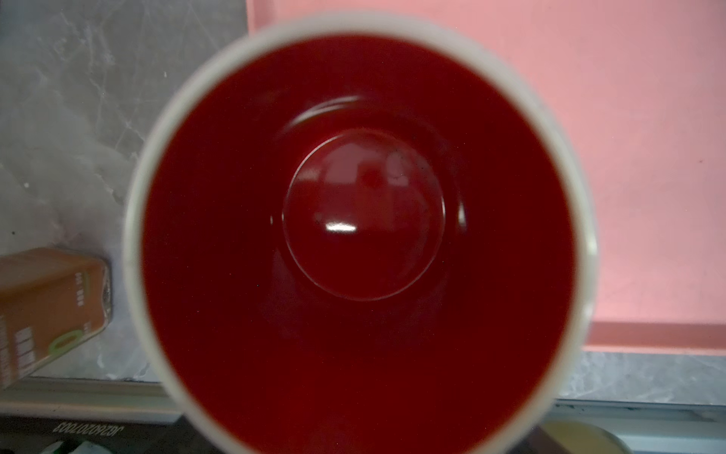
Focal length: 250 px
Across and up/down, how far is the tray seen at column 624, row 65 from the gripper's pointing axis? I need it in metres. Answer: Shift 0.115 metres right and 0.095 metres up.
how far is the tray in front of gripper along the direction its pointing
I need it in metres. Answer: Roughly 0.060 metres.
